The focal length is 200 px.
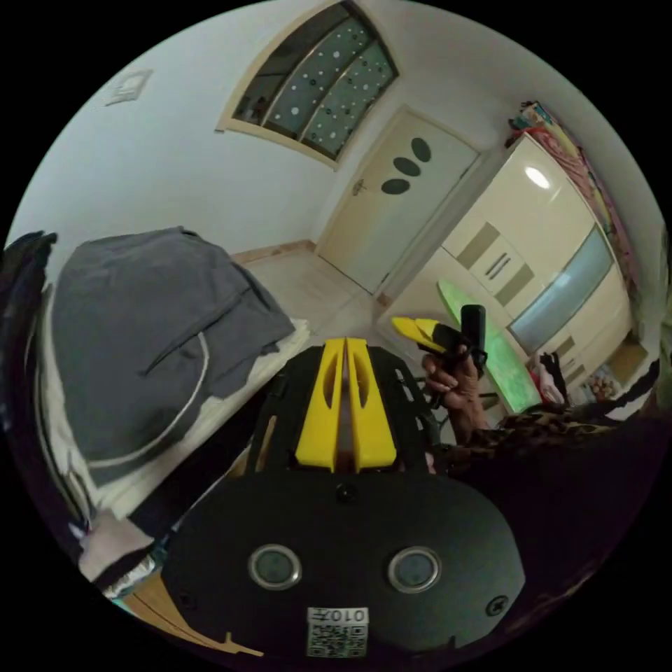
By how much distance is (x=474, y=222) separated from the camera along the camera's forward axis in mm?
1259

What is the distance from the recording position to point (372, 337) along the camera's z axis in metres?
2.06

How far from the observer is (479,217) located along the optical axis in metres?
1.21

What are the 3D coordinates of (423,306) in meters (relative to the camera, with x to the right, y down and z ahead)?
(0.862, -0.365, 1.852)

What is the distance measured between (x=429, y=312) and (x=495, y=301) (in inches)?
28.01

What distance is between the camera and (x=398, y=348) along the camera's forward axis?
86.03 inches

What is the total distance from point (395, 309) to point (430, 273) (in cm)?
50.5

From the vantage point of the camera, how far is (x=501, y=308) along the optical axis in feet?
5.10

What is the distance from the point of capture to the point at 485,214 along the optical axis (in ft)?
3.86

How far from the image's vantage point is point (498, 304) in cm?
155.3

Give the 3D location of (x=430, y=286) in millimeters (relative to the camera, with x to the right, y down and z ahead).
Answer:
(887, -541, 1717)

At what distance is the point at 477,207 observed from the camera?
1171 mm

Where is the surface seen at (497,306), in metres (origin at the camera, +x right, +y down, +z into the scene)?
(1.600, -0.364, 1.565)

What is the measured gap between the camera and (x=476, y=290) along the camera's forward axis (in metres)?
1.57
